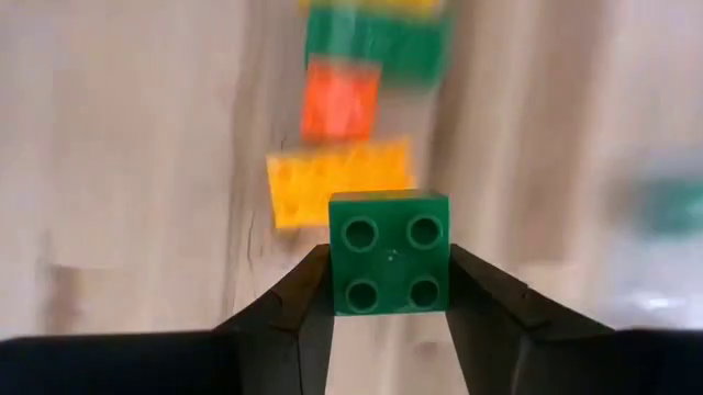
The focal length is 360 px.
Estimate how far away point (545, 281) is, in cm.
19.5
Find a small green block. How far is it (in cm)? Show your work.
Location: (389, 251)
Edge pixels: (331, 254), (449, 252)
Size in the image = √((449 - 331)² + (254 - 252)²) = 118 px
Actual size ≈ 3.0 cm
Distance from the camera = focal length · actual size / size in the image = 360 · 3.0 / 118 = 9.2 cm
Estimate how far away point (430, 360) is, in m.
0.192
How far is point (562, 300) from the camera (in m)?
0.197
